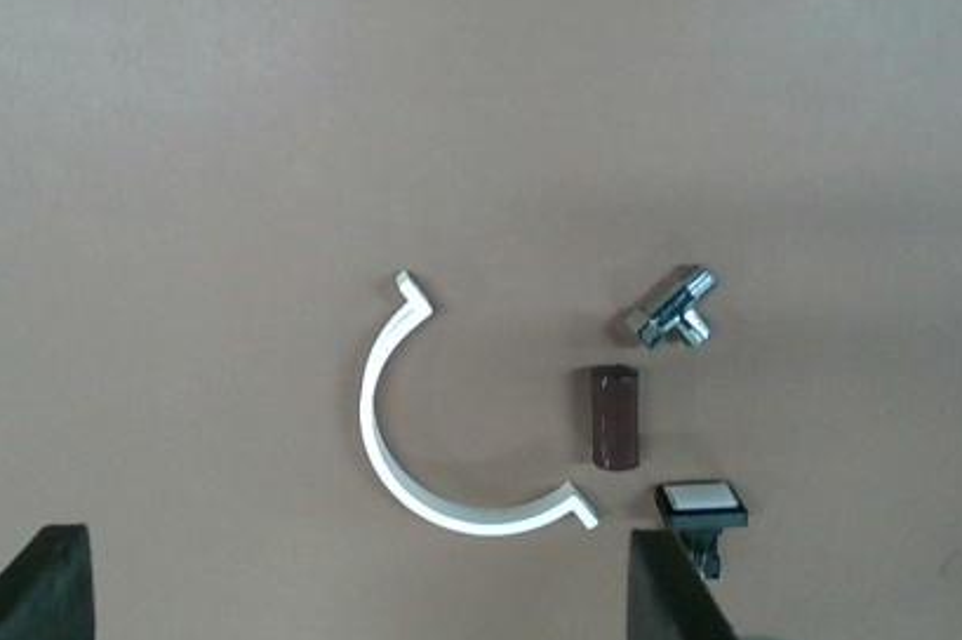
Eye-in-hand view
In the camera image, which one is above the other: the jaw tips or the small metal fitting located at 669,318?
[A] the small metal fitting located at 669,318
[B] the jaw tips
A
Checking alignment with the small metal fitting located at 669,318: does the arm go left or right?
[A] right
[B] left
A
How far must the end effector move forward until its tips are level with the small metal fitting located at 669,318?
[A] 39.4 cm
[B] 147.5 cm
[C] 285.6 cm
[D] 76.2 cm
A
